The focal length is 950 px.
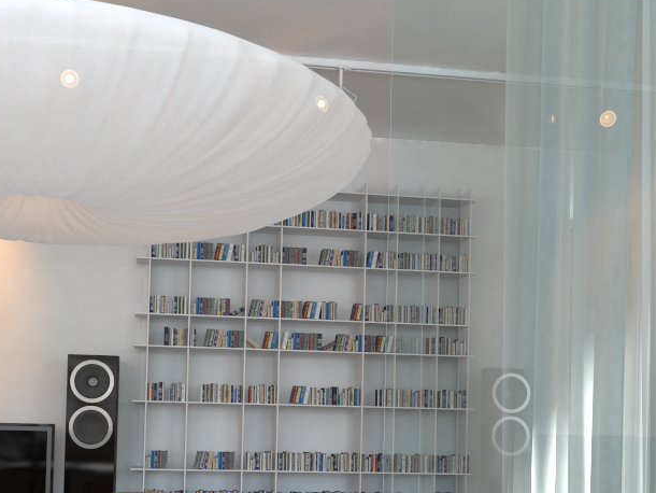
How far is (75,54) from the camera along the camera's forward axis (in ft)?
4.97

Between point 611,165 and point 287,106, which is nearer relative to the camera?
point 287,106

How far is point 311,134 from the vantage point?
1.85 m

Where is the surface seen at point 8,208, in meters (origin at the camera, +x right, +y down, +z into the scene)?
(-0.74, -0.09, 2.21)

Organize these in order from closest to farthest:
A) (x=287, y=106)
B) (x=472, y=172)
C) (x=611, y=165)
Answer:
(x=287, y=106)
(x=611, y=165)
(x=472, y=172)

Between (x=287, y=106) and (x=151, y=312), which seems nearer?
(x=287, y=106)

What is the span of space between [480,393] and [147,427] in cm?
346

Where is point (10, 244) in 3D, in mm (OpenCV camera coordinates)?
(-1904, -10, 5707)

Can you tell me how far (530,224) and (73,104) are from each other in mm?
1209

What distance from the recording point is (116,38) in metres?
1.52

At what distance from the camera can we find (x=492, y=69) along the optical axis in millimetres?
2734

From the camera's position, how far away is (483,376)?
2611 mm

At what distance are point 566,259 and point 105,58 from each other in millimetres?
1115

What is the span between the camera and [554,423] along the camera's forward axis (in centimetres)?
213

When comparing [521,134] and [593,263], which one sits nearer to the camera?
[593,263]

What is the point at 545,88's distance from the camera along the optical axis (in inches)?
92.2

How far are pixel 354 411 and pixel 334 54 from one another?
2.22 m

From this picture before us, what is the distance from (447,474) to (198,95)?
1.65m

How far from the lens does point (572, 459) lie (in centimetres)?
202

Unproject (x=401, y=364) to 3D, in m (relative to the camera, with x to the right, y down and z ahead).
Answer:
(0.27, 0.43, 3.48)

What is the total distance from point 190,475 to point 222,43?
4449mm

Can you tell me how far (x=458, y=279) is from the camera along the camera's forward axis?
2.89 metres

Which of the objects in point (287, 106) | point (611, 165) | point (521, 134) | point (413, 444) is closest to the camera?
point (287, 106)
